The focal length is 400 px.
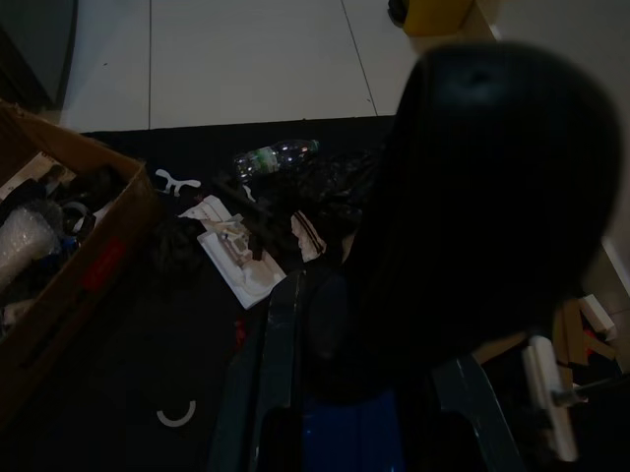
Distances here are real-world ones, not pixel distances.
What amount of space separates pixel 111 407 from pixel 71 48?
71.8 centimetres

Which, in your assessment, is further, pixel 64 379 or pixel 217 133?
pixel 217 133

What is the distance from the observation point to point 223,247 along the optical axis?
0.63 m

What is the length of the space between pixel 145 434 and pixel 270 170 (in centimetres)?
43.5

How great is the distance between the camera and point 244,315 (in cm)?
60.1

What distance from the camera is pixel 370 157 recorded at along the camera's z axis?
25.01 inches

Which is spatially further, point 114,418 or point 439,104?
point 114,418

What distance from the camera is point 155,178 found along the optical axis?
0.68m

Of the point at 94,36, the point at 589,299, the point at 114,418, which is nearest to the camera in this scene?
the point at 114,418

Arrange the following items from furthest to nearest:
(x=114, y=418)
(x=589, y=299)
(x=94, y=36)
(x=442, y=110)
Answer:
1. (x=94, y=36)
2. (x=589, y=299)
3. (x=114, y=418)
4. (x=442, y=110)

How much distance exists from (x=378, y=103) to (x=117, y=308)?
0.62 metres

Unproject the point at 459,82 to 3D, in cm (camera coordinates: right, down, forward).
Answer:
(2.3, -2.5, 6.4)

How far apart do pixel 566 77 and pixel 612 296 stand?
75.5cm

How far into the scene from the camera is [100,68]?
0.80 metres

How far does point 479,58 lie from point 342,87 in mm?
820

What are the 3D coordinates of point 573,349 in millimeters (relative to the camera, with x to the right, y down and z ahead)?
(413, 183, 631)

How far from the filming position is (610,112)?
0.223 feet

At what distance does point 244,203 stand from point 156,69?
1.267 ft

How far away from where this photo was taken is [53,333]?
503 mm

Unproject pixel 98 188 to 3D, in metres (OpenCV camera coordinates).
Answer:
(-0.310, -0.068, 0.560)

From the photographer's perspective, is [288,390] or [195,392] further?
[195,392]

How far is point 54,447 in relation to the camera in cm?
50.4

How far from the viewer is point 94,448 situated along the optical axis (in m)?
0.51
